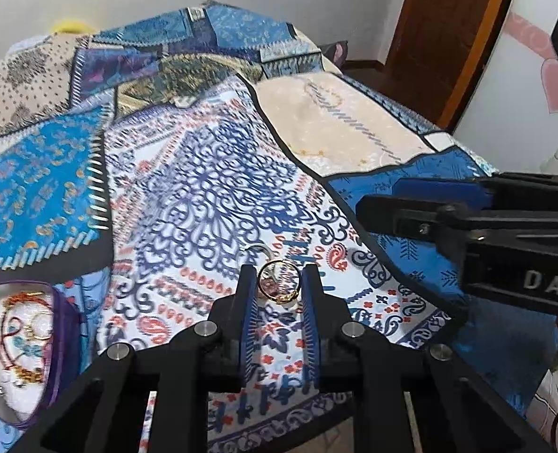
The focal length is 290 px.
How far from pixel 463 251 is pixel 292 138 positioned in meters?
0.202

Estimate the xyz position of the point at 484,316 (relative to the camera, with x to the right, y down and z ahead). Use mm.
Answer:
(109, 51, 120)

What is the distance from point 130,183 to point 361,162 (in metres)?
0.202

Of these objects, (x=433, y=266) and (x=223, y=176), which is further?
(x=223, y=176)

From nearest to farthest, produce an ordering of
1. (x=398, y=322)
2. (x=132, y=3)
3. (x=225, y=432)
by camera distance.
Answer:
(x=225, y=432) → (x=398, y=322) → (x=132, y=3)

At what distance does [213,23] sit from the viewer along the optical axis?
57.7 centimetres

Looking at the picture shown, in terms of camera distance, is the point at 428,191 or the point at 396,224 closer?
the point at 396,224

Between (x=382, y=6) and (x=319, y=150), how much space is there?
2.055 meters

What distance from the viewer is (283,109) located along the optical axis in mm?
275

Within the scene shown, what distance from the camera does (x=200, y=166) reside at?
0.187 meters

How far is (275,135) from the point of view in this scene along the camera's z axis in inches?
9.52

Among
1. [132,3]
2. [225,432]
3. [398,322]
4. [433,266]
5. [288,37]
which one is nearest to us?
[225,432]

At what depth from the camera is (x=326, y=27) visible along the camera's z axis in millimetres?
1508

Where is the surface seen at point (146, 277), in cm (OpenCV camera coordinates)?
(-7.1, 2.9, 14.3)

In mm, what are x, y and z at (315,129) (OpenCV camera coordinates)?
(36, -96, 273)

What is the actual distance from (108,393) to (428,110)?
204.8 cm

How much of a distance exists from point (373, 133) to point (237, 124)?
148mm

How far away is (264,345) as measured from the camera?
131 mm

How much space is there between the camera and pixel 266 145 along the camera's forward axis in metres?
0.229

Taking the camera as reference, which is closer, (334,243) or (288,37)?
(334,243)

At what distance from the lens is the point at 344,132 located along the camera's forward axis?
27.8 centimetres

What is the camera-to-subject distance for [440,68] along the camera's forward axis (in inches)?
55.34

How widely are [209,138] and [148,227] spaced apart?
0.276ft
